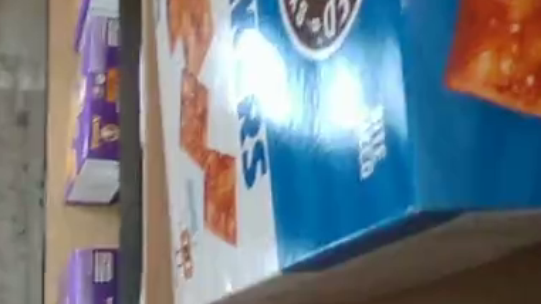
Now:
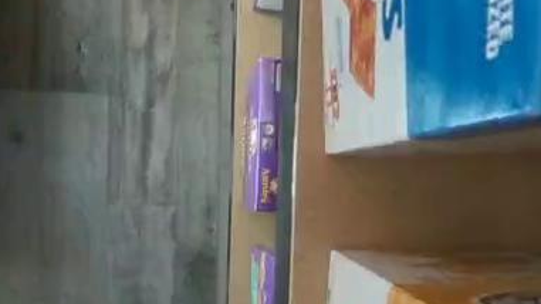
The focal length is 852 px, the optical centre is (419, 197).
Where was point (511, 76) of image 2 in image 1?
[389, 186]
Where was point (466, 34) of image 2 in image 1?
[337, 164]
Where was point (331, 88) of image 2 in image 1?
[182, 249]
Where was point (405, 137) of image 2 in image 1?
[276, 272]
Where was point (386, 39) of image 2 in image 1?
[249, 186]
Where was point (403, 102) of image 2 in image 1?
[273, 240]
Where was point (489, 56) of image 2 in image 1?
[363, 176]
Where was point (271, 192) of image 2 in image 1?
out of view
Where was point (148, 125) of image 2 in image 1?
out of view
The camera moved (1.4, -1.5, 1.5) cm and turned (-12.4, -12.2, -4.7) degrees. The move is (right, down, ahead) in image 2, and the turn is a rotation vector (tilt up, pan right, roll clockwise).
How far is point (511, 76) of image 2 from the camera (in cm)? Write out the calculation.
Match in image 1: (389, 186)
Lens distortion: small
Corrected for the turn = (389, 186) rotated by (12.4, 12.2, 4.7) degrees = (583, 1)
Shift in y = 1 − 76 = -75 px
Pixels from centre = 1 − 197 = -196 px
Depth = (focal length × move down − pixels from centre × move ahead) ÷ shift = (852 × (-1.5) − (-196) × 1.5) ÷ (-75) = (-1278 − (-294)) ÷ (-75) = -984 ÷ (-75) = 13.1 cm
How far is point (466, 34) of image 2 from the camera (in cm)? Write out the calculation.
Match in image 1: (337, 164)
Lens distortion: small
Corrected for the turn = (337, 164) rotated by (12.4, 12.2, 4.7) degrees = (531, -25)
Shift in x = 531 − 466 = 65 px
Pixels from centre = 531 − 419 = 112 px
Depth = (focal length × move right − pixels from centre × move ahead) ÷ shift = (852 × 1.4 − 112 × 1.5) ÷ 65 = (1192.8 − 168) ÷ 65 = 1024.8 ÷ 65 = 15.8 cm
